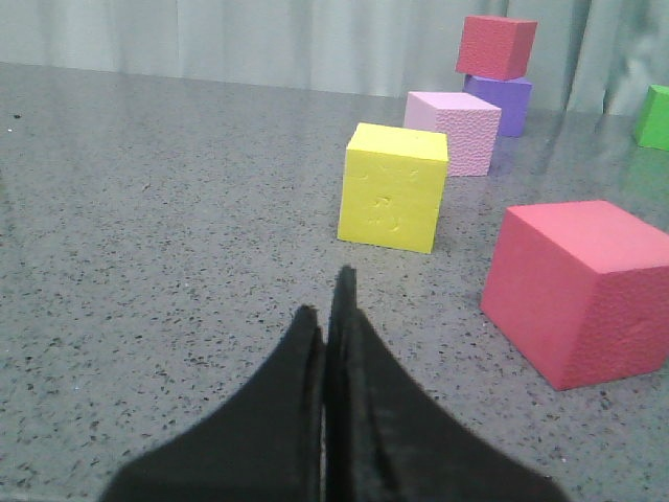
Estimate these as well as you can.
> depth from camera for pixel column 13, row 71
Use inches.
It's 26.7 inches away.
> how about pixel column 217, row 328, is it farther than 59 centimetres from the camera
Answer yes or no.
No
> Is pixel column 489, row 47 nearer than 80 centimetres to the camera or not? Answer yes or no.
Yes
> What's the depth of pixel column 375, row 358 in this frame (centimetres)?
That's 9.5 centimetres.
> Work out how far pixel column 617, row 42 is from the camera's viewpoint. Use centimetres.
It's roughly 71.4 centimetres from the lens.
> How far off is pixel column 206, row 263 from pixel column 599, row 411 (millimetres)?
Estimated: 204 millimetres.
